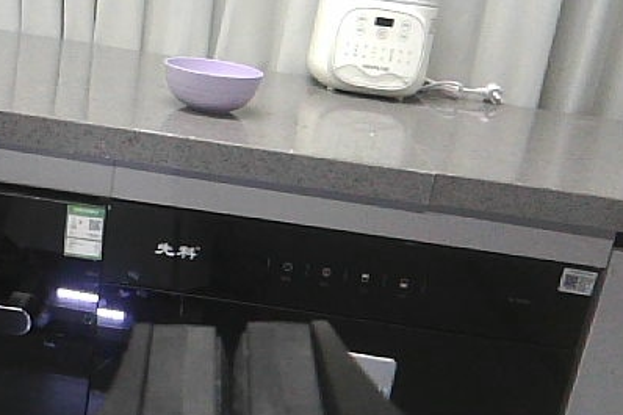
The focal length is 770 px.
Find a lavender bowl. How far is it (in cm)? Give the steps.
Pixel: (210, 85)
Endpoints: (168, 82), (257, 89)
Apparent size = √((257 − 168)² + (89 − 82)²) = 89 px
True size ≈ 11.6 cm
Distance = focal length × true size / apparent size = 770 × 11.6 / 89 = 100.4 cm
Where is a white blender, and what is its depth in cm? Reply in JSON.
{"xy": [374, 27], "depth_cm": 128.4}
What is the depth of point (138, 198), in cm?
91.8
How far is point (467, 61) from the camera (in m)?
1.495
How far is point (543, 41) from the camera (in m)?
1.467
